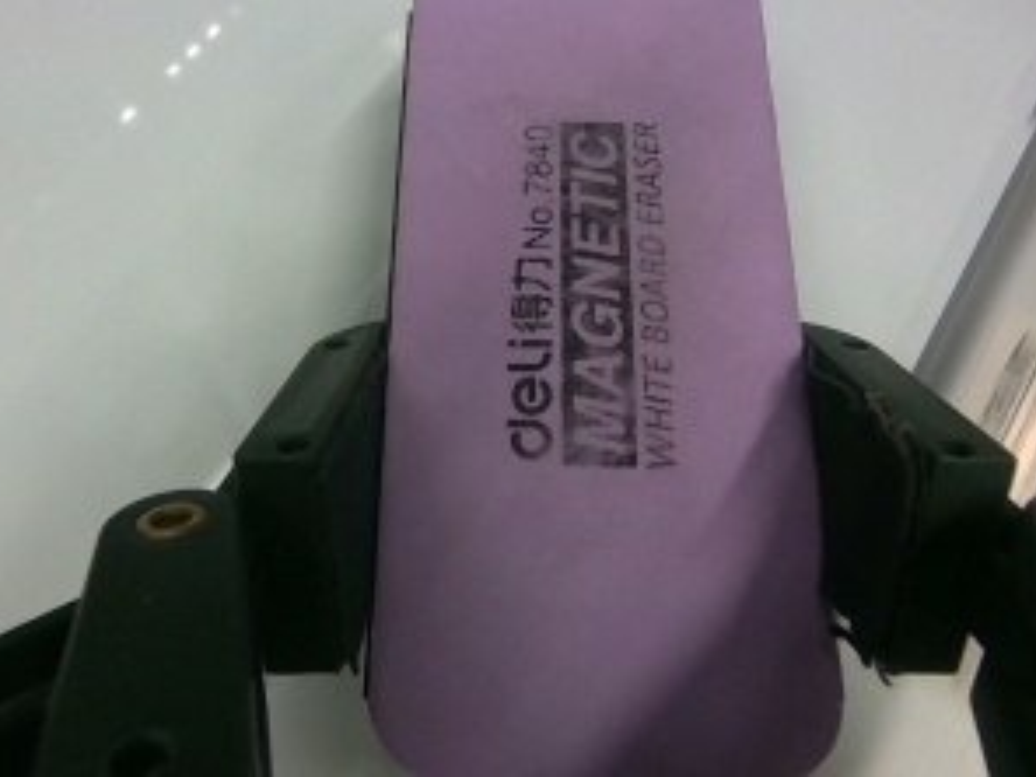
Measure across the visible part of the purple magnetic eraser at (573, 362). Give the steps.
Real span ≈ 4.6 cm
Edge pixels: (390, 362), (799, 362)
Apparent span = 799 - 390 = 409 px
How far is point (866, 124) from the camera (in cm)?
13.9
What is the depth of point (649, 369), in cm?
8.4
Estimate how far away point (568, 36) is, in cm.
9.8
